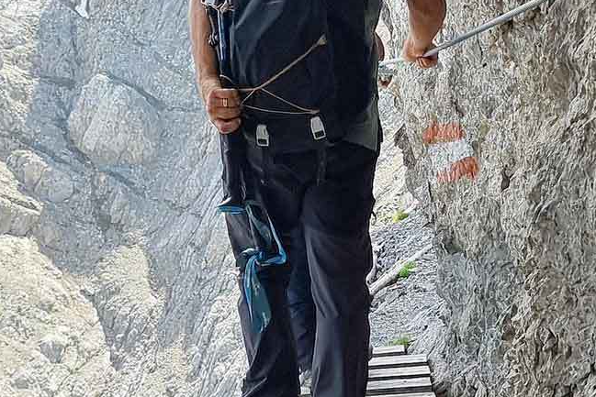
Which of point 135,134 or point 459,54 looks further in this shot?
point 135,134

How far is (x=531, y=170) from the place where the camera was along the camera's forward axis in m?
3.43

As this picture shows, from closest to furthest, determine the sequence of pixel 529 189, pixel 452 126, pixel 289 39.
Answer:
pixel 289 39 → pixel 529 189 → pixel 452 126

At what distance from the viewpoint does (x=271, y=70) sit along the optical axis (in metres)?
2.91

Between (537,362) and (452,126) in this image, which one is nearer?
(537,362)

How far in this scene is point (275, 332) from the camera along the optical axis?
3.25 m

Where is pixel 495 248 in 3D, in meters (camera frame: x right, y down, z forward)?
(0.82, 0.21, 4.18)

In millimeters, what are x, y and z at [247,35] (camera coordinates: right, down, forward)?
(-144, -470, 2930)

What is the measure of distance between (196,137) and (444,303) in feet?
139

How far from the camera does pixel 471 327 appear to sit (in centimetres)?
460

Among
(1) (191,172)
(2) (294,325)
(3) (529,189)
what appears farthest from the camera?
(1) (191,172)

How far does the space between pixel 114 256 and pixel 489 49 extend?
4297 centimetres

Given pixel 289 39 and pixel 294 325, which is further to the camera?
pixel 294 325

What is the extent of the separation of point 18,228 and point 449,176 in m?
41.0

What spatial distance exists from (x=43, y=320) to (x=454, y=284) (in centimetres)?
3785

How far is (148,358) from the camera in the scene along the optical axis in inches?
1564

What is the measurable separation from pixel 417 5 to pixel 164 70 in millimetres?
47412

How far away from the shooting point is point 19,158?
46334mm

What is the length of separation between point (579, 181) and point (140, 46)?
48035 millimetres

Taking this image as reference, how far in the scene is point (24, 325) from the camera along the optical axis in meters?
40.7

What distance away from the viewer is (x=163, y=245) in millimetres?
45704

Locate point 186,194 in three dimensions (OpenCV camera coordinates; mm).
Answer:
(-4920, -183, 46003)

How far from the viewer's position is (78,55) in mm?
50063
